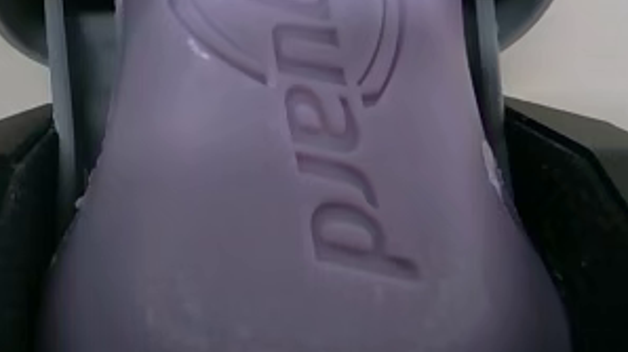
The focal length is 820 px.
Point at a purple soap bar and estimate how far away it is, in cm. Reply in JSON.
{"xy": [304, 331], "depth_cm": 6.8}
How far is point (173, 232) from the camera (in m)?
0.072
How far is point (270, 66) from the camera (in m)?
0.076
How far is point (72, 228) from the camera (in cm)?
7.8
